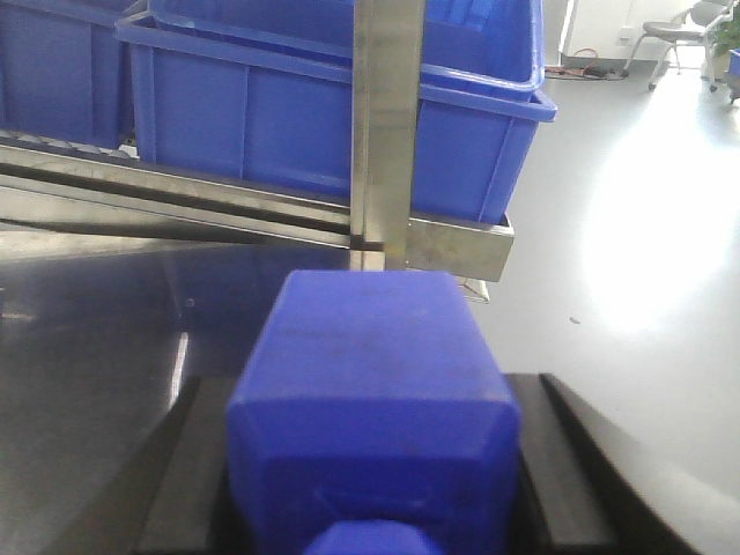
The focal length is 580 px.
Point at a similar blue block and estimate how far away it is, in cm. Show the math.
Location: (374, 411)
Edge pixels: (228, 413), (518, 413)
Size in the image = 518 - 228 = 290 px
Physical size ≈ 3.9 cm
Distance from the camera = focal length × physical size / size in the image = 580 × 3.9 / 290 = 7.8 cm
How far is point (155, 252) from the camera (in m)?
0.598
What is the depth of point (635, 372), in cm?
152.3
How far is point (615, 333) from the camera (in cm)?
165.5
